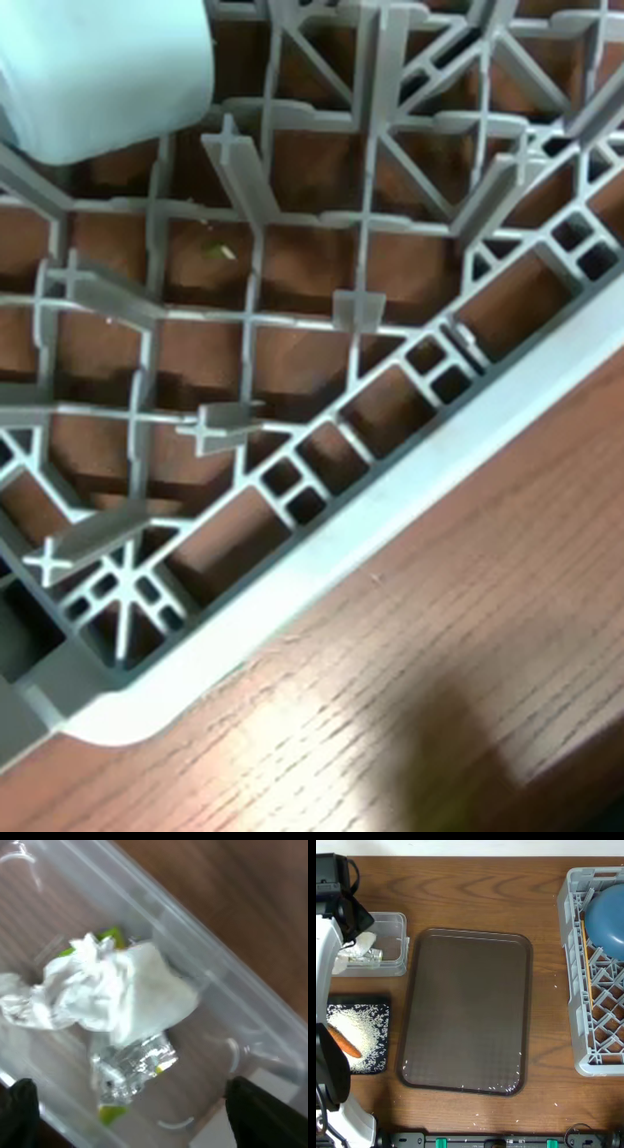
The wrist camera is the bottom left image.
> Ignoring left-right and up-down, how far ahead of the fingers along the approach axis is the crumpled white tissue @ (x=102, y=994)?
0.117 m
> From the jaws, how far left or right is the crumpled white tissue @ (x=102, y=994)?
Left by 0.020 m
